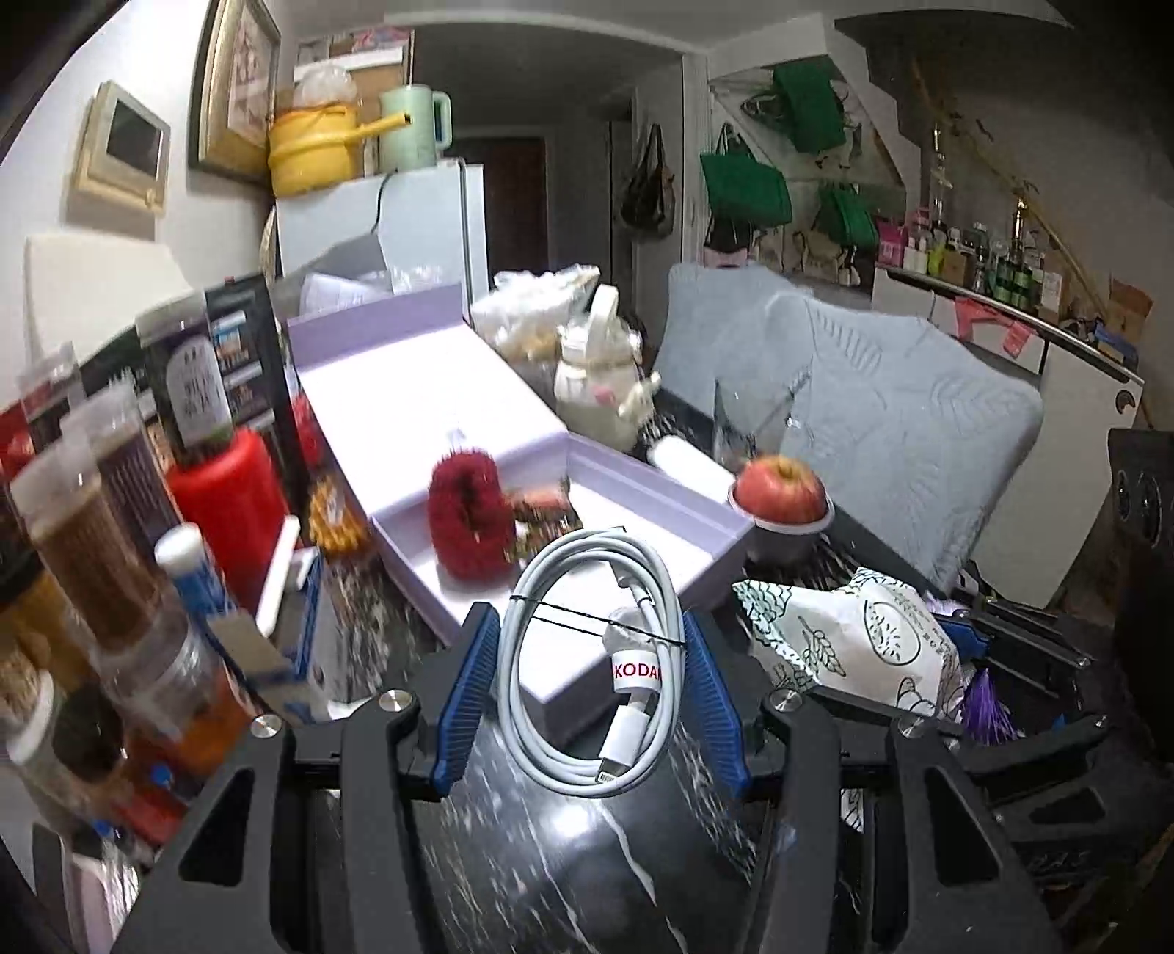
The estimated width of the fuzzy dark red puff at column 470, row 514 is 65 mm.
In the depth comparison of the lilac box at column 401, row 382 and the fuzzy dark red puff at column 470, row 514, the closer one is the fuzzy dark red puff.
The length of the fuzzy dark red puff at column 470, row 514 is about 103 mm.
